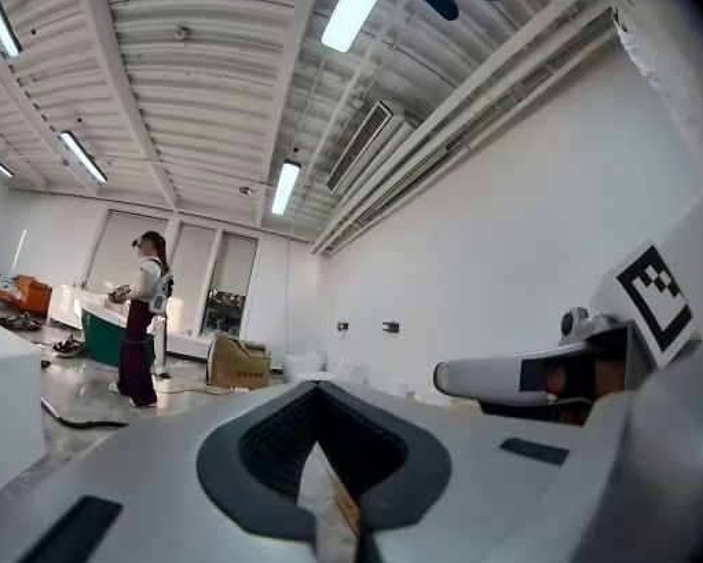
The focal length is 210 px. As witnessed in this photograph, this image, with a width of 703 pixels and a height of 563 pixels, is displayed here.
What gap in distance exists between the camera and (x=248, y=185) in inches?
109.45

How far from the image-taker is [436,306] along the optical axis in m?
1.809

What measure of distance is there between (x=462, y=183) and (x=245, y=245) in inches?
152.17

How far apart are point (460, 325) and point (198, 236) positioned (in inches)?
177.46

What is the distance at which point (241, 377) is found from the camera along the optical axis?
2.308 meters

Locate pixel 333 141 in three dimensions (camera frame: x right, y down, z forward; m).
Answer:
(-0.151, -1.555, 2.046)

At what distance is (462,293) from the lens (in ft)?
5.264

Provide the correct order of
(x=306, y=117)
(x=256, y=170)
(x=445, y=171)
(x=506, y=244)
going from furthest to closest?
1. (x=256, y=170)
2. (x=445, y=171)
3. (x=306, y=117)
4. (x=506, y=244)

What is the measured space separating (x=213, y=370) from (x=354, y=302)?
2147mm

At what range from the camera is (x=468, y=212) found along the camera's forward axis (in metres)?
1.661

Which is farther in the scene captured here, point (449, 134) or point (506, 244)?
point (449, 134)

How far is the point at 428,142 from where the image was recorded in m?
1.700

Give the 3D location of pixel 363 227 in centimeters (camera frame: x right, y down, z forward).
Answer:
(19.7, -81.1, 311.7)

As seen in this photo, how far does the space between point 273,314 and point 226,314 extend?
3.031 feet

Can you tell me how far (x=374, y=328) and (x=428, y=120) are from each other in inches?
86.29

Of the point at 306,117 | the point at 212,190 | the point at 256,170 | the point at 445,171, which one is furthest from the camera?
the point at 212,190

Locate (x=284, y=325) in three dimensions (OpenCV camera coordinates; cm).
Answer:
(-127.9, 85.7, 379.2)

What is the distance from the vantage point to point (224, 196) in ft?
9.939

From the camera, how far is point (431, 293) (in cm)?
188.9

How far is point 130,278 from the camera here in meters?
2.638

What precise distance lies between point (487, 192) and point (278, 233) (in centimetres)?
351.9

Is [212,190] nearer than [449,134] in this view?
No

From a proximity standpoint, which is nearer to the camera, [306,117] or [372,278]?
[306,117]
